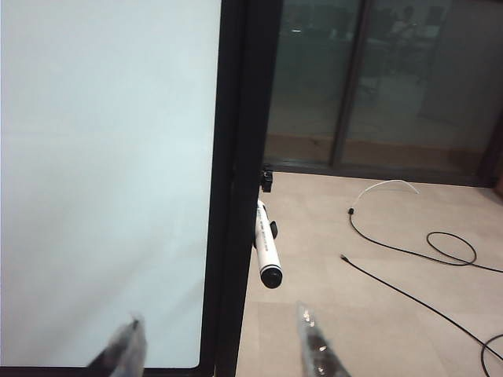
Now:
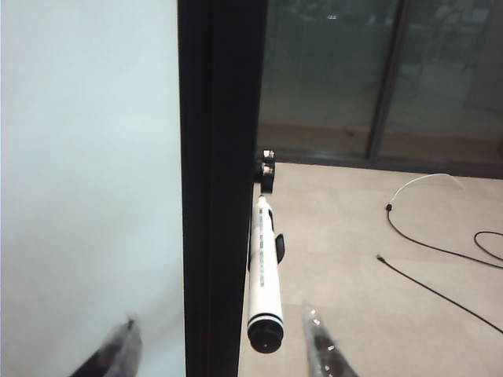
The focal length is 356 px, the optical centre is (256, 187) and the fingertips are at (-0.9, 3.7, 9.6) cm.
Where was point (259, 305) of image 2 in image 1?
[267, 261]
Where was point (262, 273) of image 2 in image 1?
[265, 244]
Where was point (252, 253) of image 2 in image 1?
[256, 232]
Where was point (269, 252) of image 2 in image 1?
[268, 231]
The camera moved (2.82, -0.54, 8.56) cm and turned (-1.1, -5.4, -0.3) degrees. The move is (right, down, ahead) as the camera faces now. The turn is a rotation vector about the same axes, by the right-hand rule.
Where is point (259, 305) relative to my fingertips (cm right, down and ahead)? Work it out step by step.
In image 1: (267, 261)
Lens distortion: small
Corrected for the turn = (267, 261) rotated by (1.1, 5.4, 0.3) degrees = (300, 255)
Parallax in y = 255 - 305 = -50 px
Pixels from centre = 255 - 187 = 68 px
Depth = (focal length · move down - pixels from centre · move ahead) / parallax = (356 · (-0.54) - 68 · 8.56) / (-50) = (-192.24 - 582.08) / (-50) = -774.32 / (-50) = 15.5 cm
Right of the camera = (x - centre x) · depth / focal length = (259 - 256) · 15.5 / 356 = 0.1 cm
Down from the camera = (y - centre y) · depth / focal length = (305 - 187) · 15.5 / 356 = 5.1 cm
Offset = (right, down, depth) - fingertips = (0.1, 5.1, 15.5) - (-0.9, 3.7, 9.6) = (1.0, 1.4, 5.9) cm
Between the fingers? no
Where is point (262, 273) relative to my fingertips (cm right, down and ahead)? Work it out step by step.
In image 1: (265, 244)
Lens distortion: small
Corrected for the turn = (265, 244) rotated by (1.1, 5.4, 0.3) degrees = (298, 238)
Parallax in x = 298 - 262 = 36 px
Pixels from centre = 298 - 256 = 42 px
Depth = (focal length · move right - pixels from centre · move ahead) / parallax = (356 · 2.82 - 42 · 8.56) / 36 = (1003.92 - 359.52) / 36 = 644.4 / 36 = 17.9 cm
Right of the camera = (x - centre x) · depth / focal length = (262 - 256) · 17.9 / 356 = 0.3 cm
Down from the camera = (y - centre y) · depth / focal length = (273 - 187) · 17.9 / 356 = 4.3 cm
Offset = (right, down, depth) - fingertips = (0.3, 4.3, 17.9) - (-0.9, 3.7, 9.6) = (1.2, 0.6, 8.3) cm
Between the fingers? no
